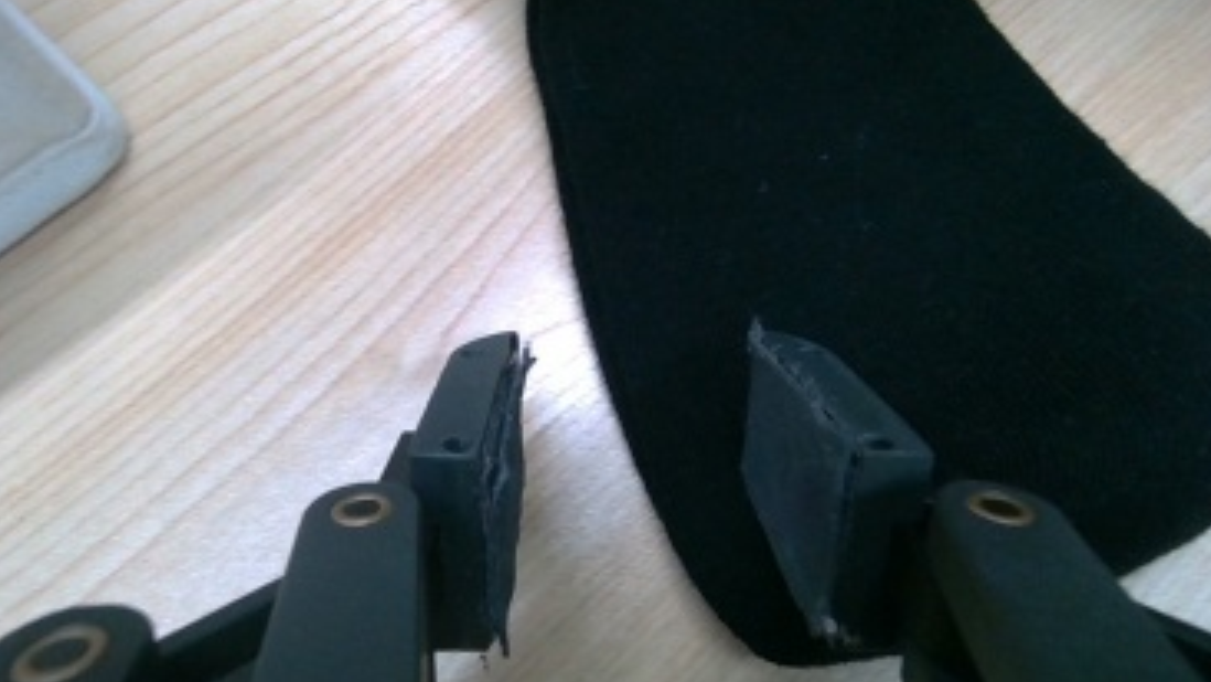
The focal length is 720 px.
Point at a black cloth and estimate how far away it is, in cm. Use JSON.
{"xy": [835, 177], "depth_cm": 13.0}
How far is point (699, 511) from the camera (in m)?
0.11
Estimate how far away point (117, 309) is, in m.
0.13
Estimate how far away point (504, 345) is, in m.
0.09
